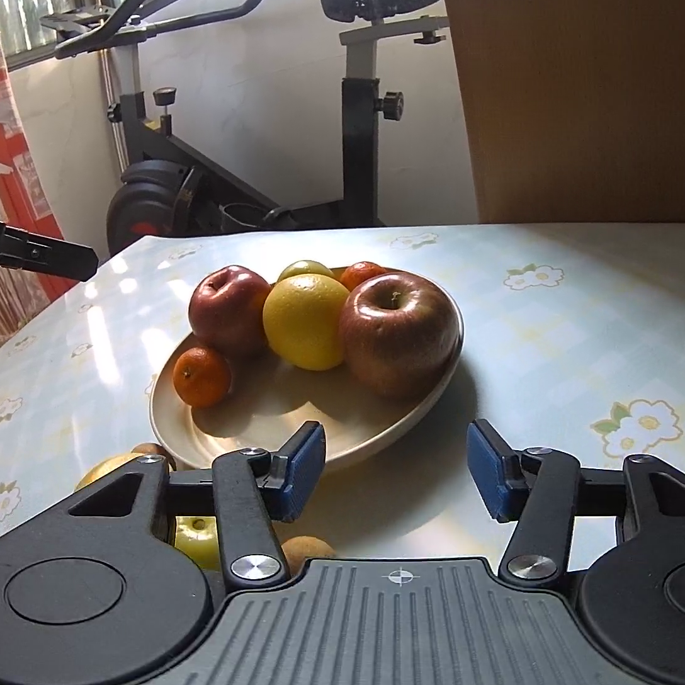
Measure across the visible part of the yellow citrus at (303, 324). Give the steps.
Physical size ≈ 5.5 cm
Endpoints: (299, 366), (308, 274)
Size in the image = √((308 − 299)² + (366 − 274)²) = 92 px
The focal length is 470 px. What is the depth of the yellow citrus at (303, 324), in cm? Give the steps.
Depth = focal length × physical size ÷ size in the image = 470 × 5.5 ÷ 92 = 28.1 cm
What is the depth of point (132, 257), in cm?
61.4
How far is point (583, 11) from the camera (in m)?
0.34
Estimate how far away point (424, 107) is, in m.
1.02
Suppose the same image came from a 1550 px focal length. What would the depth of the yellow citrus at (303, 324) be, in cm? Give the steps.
Depth = focal length × physical size ÷ size in the image = 1550 × 5.5 ÷ 92 = 92.7 cm
